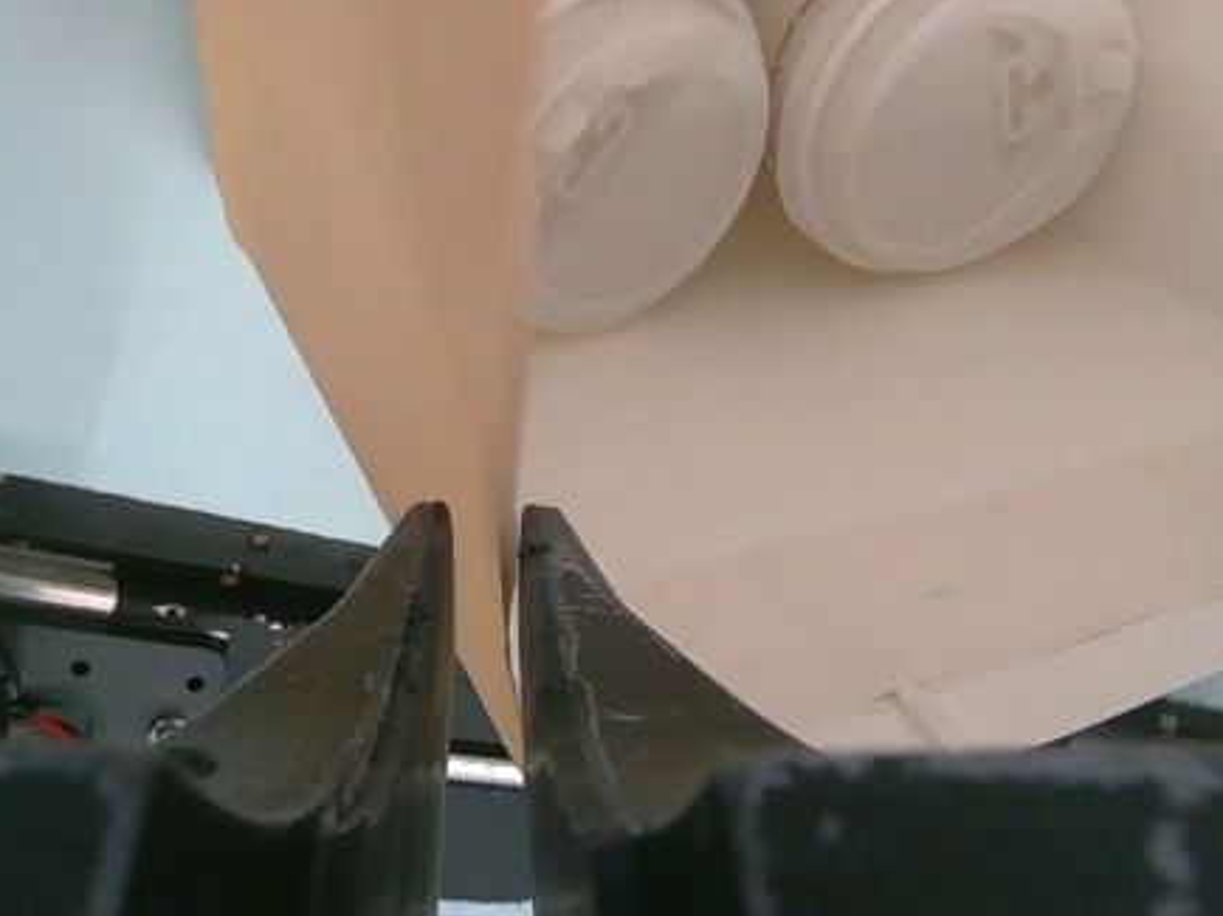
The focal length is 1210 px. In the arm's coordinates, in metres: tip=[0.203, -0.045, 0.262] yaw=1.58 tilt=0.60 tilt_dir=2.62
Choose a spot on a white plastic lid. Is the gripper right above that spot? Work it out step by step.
White plastic lid: pixel (652, 122)
Where the gripper would land: (226, 167)
Error right in the image: about 0.075 m
Error up in the image: about 0.028 m
Image right, in the arm's axes = (cos(yaw), sin(yaw)) = (cos(1.58), sin(1.58)) = (-0.009, 1.000)
Image up, in the arm's axes = (-sin(yaw), cos(yaw)) = (-1.000, -0.009)
Move = error right * image right + error up * image up = 0.075 * (-0.009, 1.000) + 0.028 * (-1.000, -0.009) = (-0.029, 0.075) m
Goal = tip + move = (0.203, -0.045) + (-0.029, 0.075) = (0.174, 0.030) m
Distance to move = sqrt((-0.029)^2 + 0.075^2) = 0.080 m
Lined up (within 0.02 m)? 0.080 >= 0.02, so no
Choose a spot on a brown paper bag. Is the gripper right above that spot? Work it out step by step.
Brown paper bag: pixel (1041, 477)
Where the gripper would land: (226, 167)
Error right in the image: about 0.145 m
Error up in the image: about -0.043 m
Image right, in the arm's axes = (cos(yaw), sin(yaw)) = (cos(1.58), sin(1.58)) = (-0.009, 1.000)
Image up, in the arm's axes = (-sin(yaw), cos(yaw)) = (-1.000, -0.009)
Move = error right * image right + error up * image up = 0.145 * (-0.009, 1.000) + (-0.043) * (-1.000, -0.009) = (0.042, 0.145) m
Goal = tip + move = (0.203, -0.045) + (0.042, 0.145) = (0.245, 0.100) m
Distance to move = sqrt(0.042^2 + 0.145^2) = 0.151 m
Lined up (within 0.02 m)? 0.151 >= 0.02, so no
